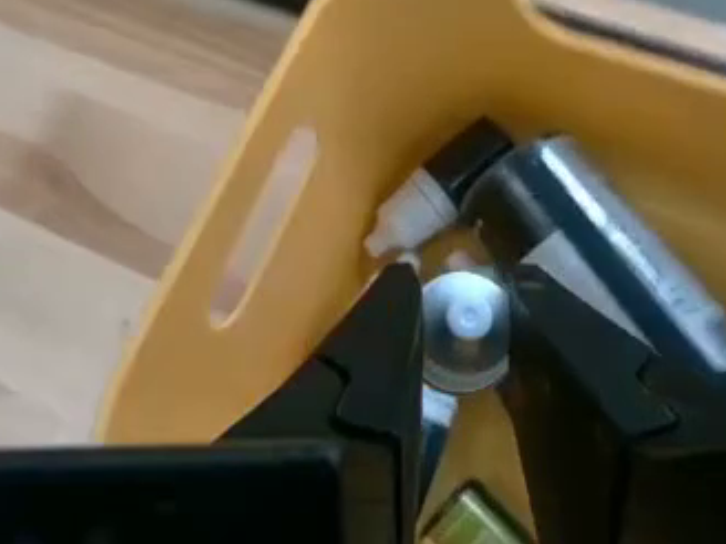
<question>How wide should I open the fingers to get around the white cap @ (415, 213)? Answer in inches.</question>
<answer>0.6</answer>
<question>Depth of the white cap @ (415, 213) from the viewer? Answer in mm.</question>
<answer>189</answer>
